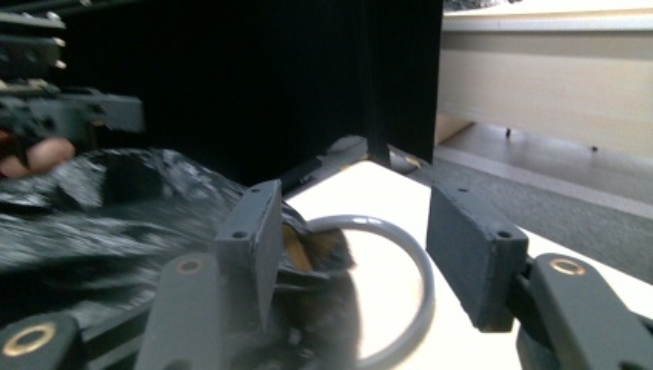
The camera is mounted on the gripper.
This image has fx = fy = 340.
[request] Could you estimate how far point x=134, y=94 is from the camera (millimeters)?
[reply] 1163 mm
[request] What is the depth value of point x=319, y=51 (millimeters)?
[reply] 1536 mm
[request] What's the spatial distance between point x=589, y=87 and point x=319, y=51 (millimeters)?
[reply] 1091 mm
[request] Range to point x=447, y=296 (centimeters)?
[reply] 39.9 cm
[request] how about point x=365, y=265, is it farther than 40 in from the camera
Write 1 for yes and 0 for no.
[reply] 0
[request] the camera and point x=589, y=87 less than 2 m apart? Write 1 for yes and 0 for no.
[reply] 1
